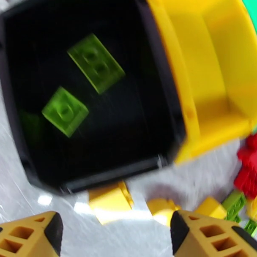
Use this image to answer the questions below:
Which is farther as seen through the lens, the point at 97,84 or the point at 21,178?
the point at 21,178

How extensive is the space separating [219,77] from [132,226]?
23.0 centimetres

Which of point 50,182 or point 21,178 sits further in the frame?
point 21,178

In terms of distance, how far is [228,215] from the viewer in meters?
0.22

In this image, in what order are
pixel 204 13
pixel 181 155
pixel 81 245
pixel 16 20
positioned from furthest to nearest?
pixel 81 245 → pixel 204 13 → pixel 181 155 → pixel 16 20

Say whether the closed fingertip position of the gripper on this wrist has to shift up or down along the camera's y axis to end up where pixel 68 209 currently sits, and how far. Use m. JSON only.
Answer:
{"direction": "down", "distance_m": 0.051}

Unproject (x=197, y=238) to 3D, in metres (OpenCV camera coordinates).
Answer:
(0.030, 0.045, 0.058)

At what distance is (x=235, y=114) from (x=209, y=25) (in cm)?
12.2

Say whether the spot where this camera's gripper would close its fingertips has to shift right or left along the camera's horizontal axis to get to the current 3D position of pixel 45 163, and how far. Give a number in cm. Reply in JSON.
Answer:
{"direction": "left", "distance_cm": 6.4}

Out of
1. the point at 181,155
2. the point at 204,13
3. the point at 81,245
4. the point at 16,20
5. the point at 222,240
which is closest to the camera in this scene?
the point at 222,240

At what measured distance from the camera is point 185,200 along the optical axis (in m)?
0.22

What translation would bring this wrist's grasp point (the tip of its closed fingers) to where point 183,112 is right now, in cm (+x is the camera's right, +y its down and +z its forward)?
(4.1, -6.1, 3.0)

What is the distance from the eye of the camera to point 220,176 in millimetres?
228

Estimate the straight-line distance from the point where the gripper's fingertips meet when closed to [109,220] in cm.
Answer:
9.9

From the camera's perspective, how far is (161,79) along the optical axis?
115mm

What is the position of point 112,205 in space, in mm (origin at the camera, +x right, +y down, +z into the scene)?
(-15, 79, 171)

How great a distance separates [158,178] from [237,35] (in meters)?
0.20

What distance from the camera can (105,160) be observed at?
0.18 m

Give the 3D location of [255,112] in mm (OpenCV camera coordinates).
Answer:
(148, -19, 163)

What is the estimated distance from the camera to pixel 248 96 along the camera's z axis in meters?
0.17

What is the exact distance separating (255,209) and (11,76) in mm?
393

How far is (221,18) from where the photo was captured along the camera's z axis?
0.511 ft

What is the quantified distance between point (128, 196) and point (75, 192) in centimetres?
5.6

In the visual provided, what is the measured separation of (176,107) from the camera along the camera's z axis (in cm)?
11.8

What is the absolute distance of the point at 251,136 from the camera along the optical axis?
0.729ft

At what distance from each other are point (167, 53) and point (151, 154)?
0.09 metres
